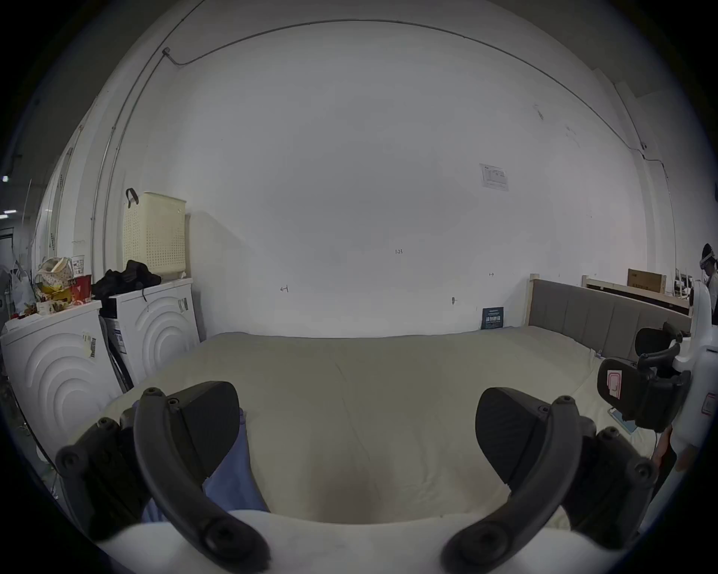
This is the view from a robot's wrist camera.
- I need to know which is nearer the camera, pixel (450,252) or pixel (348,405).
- pixel (348,405)
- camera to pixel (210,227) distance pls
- 1098 mm
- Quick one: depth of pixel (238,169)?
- 1048 mm
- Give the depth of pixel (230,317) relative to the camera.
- 1183 mm
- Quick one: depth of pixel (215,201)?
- 1073 mm
